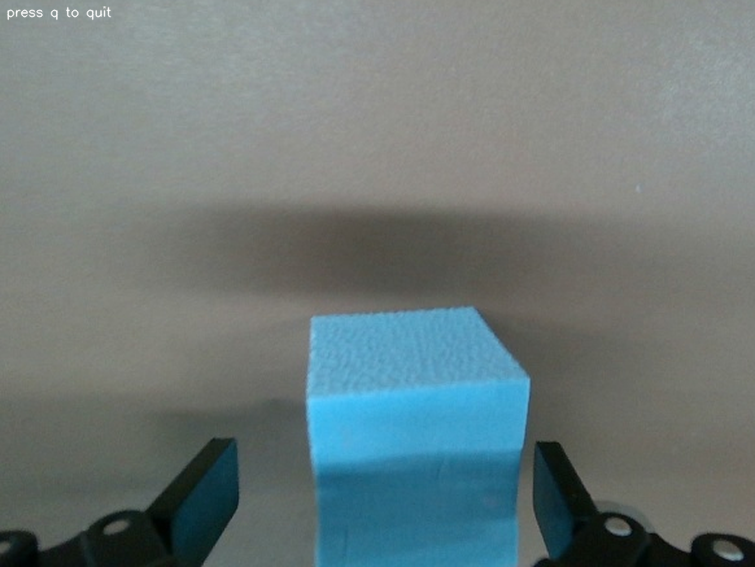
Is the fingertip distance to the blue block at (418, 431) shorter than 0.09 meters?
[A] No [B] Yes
[B]
